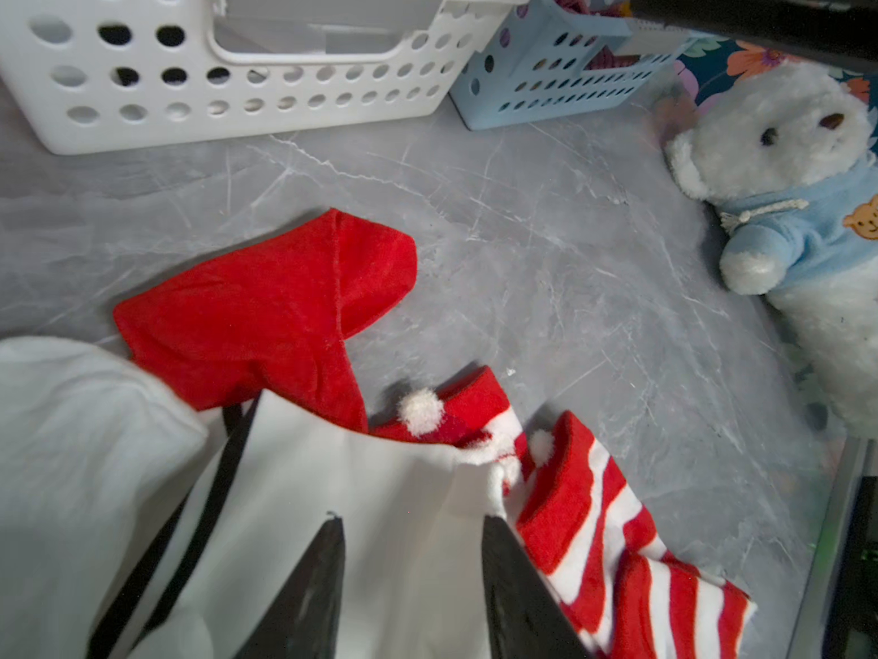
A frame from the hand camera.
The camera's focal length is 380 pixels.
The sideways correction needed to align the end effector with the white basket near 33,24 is 10.5cm left.
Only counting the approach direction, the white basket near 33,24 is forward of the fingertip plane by 6.4cm.
